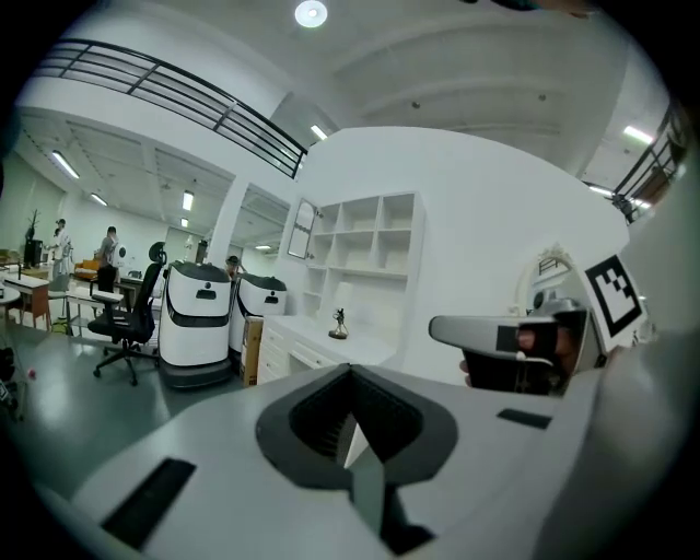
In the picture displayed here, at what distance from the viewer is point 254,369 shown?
130.4 centimetres

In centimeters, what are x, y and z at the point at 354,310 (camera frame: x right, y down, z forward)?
(5.6, 26.6, 149.8)

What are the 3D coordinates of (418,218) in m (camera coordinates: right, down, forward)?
(0.505, -0.459, 1.104)

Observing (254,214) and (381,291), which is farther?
(254,214)

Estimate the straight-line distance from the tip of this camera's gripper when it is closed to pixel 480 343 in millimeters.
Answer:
91

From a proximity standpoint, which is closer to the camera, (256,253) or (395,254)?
(395,254)

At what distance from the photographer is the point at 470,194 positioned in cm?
107.0

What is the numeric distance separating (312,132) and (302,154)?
5.644ft

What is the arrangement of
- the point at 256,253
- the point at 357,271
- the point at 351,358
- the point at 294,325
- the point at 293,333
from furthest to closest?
the point at 256,253 > the point at 357,271 > the point at 294,325 > the point at 293,333 > the point at 351,358

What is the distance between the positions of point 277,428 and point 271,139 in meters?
3.590

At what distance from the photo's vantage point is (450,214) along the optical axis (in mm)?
1151

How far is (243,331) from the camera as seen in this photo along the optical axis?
1.360 metres

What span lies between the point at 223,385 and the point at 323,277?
1.472m

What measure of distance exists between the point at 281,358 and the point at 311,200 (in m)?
1.436

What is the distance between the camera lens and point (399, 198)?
46.82 inches

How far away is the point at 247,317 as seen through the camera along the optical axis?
4.494 feet

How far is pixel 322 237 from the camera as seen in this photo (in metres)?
1.640

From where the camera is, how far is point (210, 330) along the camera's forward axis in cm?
112.0

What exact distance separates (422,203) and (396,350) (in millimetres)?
1133

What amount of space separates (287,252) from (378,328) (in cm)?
103.1

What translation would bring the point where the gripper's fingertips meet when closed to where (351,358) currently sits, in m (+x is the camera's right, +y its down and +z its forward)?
(0.006, 0.333, 0.672)

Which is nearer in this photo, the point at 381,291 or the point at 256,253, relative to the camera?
the point at 381,291

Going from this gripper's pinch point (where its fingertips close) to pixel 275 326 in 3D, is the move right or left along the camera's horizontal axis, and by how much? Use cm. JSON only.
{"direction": "left", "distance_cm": 56.6}

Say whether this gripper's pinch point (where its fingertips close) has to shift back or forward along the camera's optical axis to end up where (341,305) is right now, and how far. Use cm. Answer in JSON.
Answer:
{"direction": "forward", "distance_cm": 98.0}

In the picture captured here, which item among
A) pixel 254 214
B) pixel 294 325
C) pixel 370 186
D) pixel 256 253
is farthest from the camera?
pixel 256 253

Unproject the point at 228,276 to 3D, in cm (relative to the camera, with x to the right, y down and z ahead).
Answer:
(-112.1, -4.7, 133.4)

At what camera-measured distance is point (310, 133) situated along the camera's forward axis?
3.497 m
